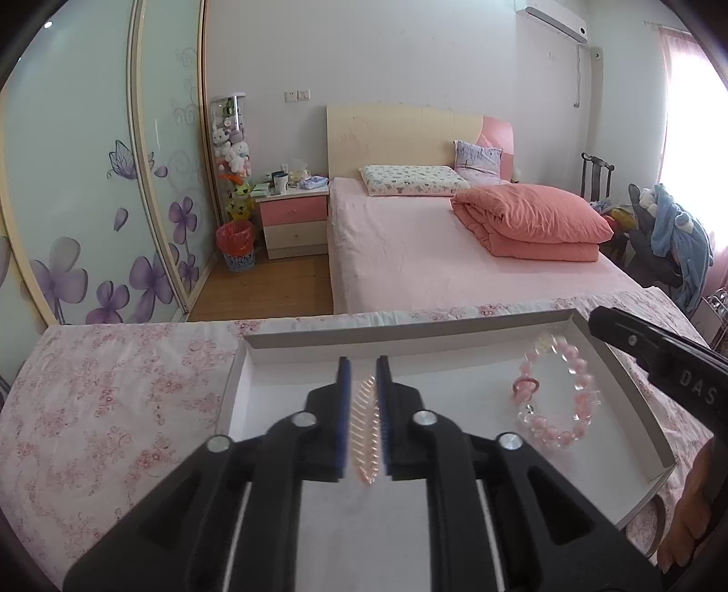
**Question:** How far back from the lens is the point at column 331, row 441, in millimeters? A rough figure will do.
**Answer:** around 72 mm

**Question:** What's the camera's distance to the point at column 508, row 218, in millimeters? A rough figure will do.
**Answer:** around 907 mm

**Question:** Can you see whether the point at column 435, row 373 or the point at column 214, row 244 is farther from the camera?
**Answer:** the point at column 214, row 244

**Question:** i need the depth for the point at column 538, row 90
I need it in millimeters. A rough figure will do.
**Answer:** around 1576 mm

